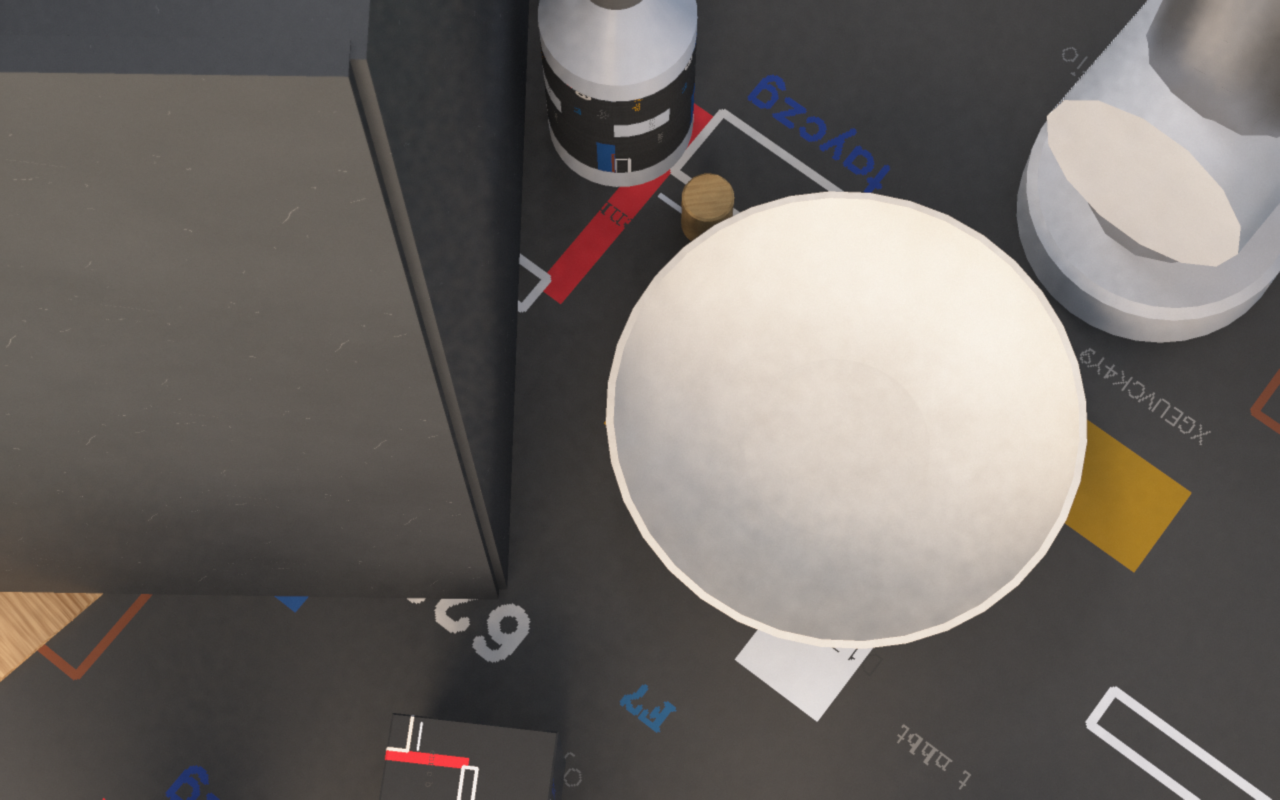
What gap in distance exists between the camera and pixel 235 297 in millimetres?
594

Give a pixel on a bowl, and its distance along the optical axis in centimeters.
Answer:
(846, 420), 94.5 centimeters

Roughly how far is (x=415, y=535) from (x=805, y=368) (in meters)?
0.21

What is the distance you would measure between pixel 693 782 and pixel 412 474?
0.22m

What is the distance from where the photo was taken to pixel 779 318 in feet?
3.13

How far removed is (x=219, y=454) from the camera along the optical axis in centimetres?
73.2

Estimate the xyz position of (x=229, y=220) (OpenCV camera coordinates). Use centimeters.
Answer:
(-10.0, -4.4, 54.4)

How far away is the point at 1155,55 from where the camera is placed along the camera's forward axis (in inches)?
32.16

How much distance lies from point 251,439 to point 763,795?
293 millimetres

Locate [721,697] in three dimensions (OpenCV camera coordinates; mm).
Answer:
(33, 122, 912)

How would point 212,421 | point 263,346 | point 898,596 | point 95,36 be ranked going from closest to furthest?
point 95,36 → point 263,346 → point 212,421 → point 898,596

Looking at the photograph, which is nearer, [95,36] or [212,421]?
[95,36]

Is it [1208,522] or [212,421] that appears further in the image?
[1208,522]

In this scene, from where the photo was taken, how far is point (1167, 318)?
93.0 centimetres

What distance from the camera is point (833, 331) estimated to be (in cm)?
95.7

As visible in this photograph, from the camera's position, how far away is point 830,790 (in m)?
0.90

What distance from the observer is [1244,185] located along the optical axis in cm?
81.8

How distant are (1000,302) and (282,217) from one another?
17.96 inches
